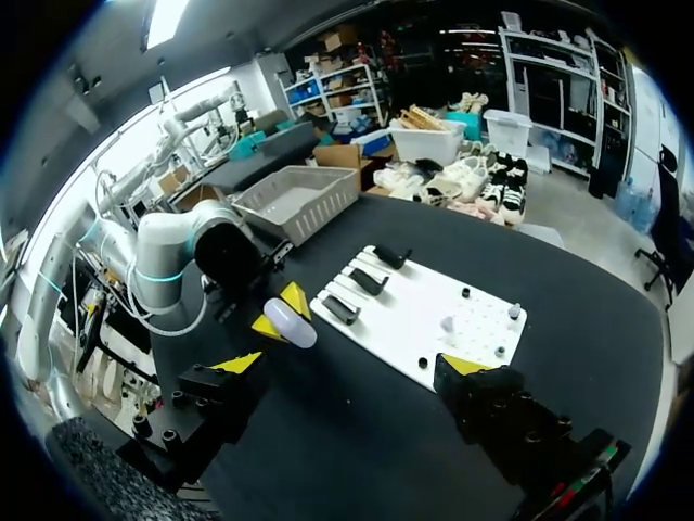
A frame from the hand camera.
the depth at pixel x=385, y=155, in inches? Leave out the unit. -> 74.7
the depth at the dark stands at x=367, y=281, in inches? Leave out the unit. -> 13.2
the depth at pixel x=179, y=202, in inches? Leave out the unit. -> 88.1
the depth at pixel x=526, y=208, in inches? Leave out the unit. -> 58.5
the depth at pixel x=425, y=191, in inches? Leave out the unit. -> 31.1
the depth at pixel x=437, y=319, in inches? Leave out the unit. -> 11.4
